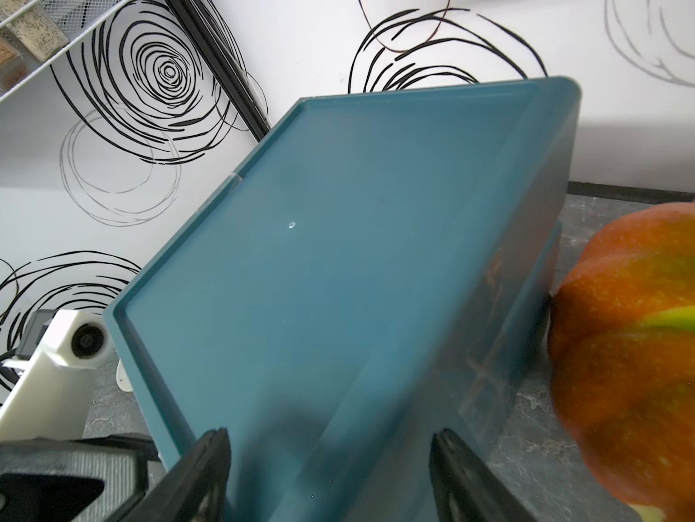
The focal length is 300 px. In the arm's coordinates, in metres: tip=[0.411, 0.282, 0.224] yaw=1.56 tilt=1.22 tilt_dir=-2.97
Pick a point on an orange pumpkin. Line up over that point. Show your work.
Orange pumpkin: pixel (666, 340)
Where the gripper would land: (331, 444)
Offset right in the picture ≈ 0.133 m
Offset up in the picture ≈ 0.049 m
Picture right, in the arm's axes = (cos(yaw), sin(yaw)) = (cos(1.56), sin(1.56)) = (0.011, 1.000)
Picture up, in the arm's axes = (-sin(yaw), cos(yaw)) = (-1.000, 0.011)
Move = offset right × picture right + offset up × picture up = 0.133 × (0.011, 1.000) + 0.049 × (-1.000, 0.011) = (-0.048, 0.134) m
Target = tip + move = (0.411, 0.282) + (-0.048, 0.134) = (0.363, 0.416) m
Length of the move = √((-0.048)² + 0.134²) = 0.142 m
Lined up already (within 0.02 m)? 0.142 ≥ 0.02, so no
